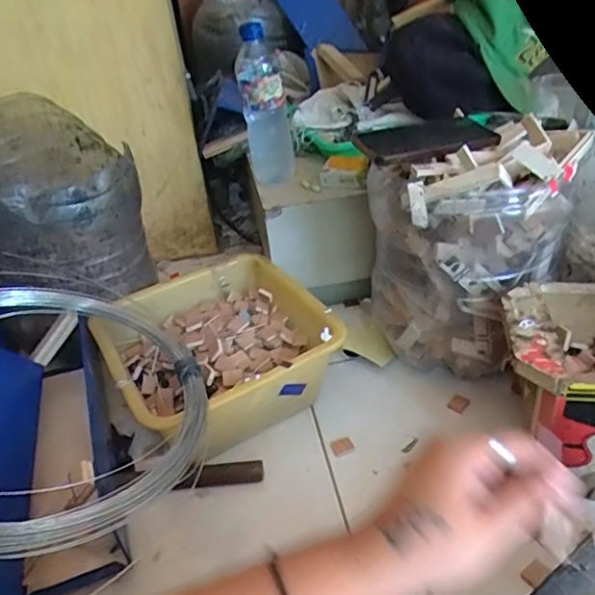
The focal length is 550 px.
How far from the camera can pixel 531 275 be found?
660mm

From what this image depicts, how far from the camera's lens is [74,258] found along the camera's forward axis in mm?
723

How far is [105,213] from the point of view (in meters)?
0.73

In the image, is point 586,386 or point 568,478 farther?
point 586,386

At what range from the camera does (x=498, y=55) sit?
88.1 cm

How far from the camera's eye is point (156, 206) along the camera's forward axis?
100.7cm

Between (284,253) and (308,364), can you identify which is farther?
(284,253)

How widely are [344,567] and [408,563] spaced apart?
0.03 metres

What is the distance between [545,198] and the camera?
1.999 feet

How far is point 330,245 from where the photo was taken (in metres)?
0.87

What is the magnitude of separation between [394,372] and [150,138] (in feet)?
1.89

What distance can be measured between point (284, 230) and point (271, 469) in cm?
34.8

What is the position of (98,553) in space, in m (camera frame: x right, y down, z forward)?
(-0.205, 0.264, 0.572)

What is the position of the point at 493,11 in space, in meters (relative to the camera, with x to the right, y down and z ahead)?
(0.317, -0.463, 0.896)

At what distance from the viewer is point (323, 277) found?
2.976 feet

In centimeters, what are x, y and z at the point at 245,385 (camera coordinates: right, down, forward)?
(-5.9, 9.9, 62.1)

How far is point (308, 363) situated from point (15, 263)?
395mm

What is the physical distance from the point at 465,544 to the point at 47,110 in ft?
2.49

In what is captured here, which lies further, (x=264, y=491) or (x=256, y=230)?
(x=256, y=230)

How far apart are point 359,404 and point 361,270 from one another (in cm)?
24.6

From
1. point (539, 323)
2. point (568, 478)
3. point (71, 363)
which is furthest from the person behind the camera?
point (71, 363)

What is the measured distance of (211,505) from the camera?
645 millimetres

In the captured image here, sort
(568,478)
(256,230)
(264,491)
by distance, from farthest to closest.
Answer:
(256,230) → (264,491) → (568,478)
